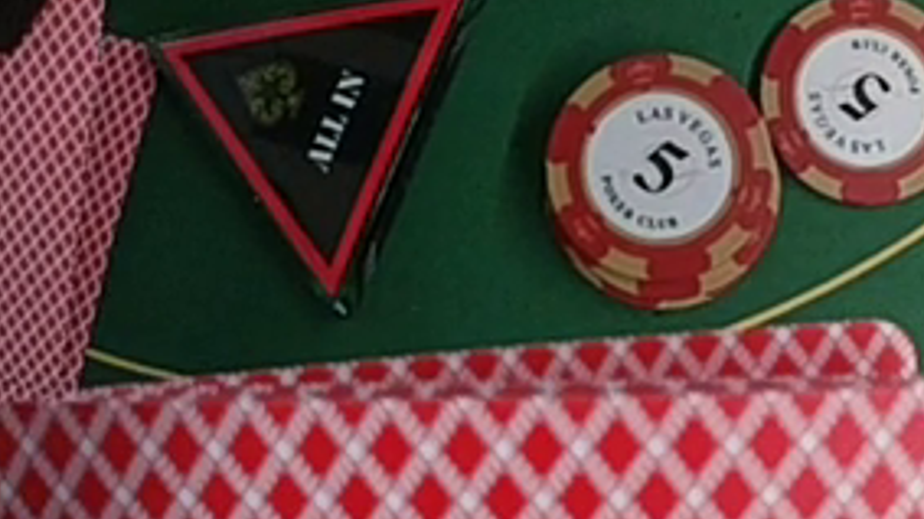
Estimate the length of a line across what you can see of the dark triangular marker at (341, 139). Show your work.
Actual span ≈ 4.9 cm
Endpoints: (317, 14), (367, 271)
Span in pixels = √((367 − 317)² + (271 − 14)²) = 262 px
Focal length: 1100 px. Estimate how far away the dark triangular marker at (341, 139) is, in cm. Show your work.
Depth = focal length × actual span / span in pixels = 1100 × 4.9 / 262 = 20.6 cm
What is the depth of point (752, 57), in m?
0.20
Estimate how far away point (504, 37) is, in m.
0.21
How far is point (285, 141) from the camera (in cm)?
20.2
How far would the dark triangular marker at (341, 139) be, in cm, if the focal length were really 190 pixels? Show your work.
Depth = focal length × actual span / span in pixels = 190 × 4.9 / 262 = 3.6 cm
